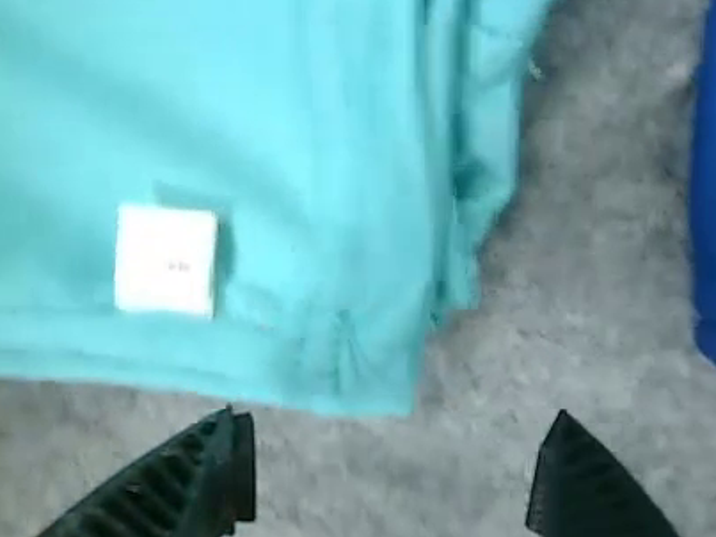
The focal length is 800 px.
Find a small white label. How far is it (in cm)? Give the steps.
Position in the image: (166, 244)
Opposite edges: (162, 312), (168, 208)
Size in pixels = sqrt((168 - 162)^2 + (312 - 208)^2) = 104 px
Actual size: about 1.9 cm
Distance = focal length * actual size / size in pixels = 800 * 1.9 / 104 = 14.6 cm
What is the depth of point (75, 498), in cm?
17.7
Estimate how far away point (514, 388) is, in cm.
15.9
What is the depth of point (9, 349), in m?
0.155
